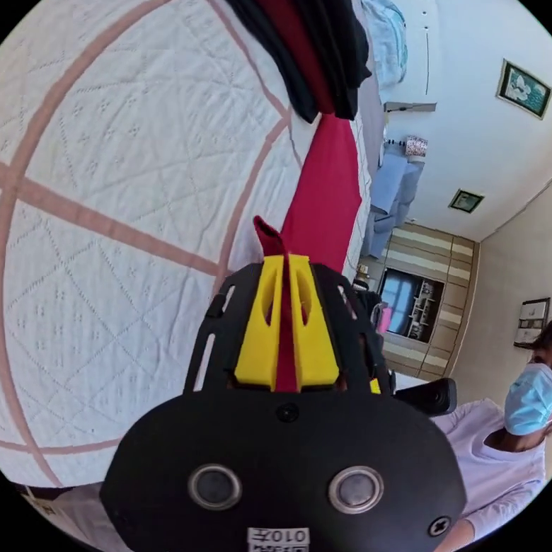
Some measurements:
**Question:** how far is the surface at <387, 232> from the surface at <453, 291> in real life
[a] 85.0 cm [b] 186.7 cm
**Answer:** b

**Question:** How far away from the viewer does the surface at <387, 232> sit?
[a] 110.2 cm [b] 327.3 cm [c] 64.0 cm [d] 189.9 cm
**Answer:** b

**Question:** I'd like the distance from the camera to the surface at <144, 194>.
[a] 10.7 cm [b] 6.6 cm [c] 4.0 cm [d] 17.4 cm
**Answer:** a

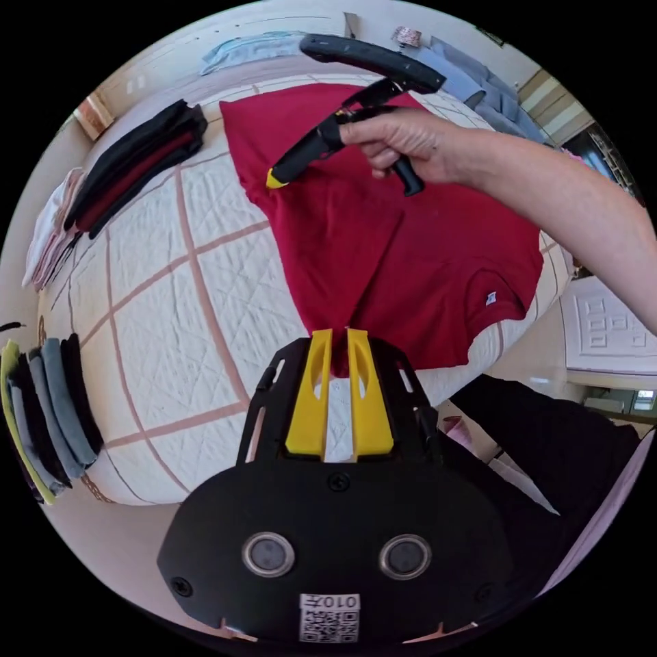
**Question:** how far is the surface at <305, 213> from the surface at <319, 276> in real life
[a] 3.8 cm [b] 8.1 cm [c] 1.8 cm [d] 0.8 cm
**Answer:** b

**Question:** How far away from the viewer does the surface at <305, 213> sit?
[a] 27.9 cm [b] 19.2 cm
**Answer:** b

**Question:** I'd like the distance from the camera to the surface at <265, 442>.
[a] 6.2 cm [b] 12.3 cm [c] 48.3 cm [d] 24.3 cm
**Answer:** a

